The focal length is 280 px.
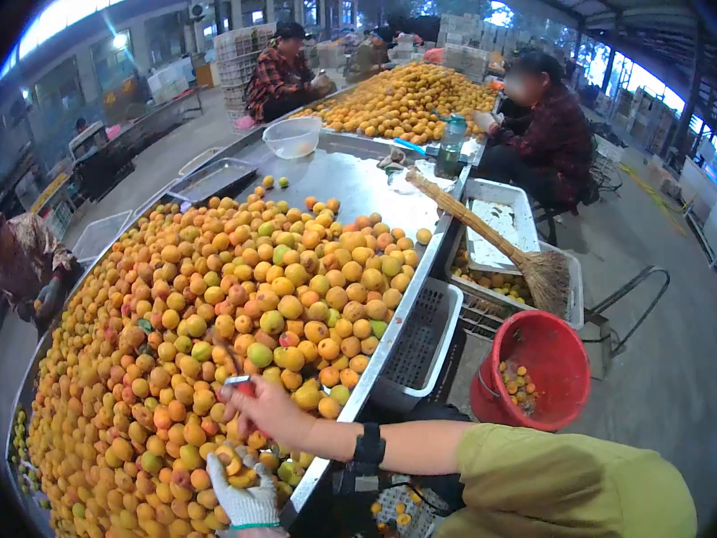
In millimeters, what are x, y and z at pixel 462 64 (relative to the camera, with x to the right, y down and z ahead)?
(1118, -2268, 2251)

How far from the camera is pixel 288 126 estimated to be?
110.5 centimetres

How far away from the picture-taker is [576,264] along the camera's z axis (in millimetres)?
802

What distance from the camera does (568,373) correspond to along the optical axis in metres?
0.61

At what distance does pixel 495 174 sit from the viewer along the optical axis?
3.494ft

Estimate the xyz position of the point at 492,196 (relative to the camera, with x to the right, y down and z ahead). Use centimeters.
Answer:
(52.2, -28.9, 96.3)

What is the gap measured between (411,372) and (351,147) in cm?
90.6

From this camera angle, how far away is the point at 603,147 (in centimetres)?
122.0

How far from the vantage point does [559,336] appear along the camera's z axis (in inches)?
25.36

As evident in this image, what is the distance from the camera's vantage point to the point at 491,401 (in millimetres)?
610

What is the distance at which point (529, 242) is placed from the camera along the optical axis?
0.82 m

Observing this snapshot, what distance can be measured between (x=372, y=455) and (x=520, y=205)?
0.98 m

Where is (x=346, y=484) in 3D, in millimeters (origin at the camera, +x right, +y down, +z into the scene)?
(-18, 258, 256)

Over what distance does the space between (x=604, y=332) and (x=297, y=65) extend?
250.2 cm

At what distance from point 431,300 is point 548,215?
36.70 inches

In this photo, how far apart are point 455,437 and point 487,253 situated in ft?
2.39

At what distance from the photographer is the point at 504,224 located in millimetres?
935
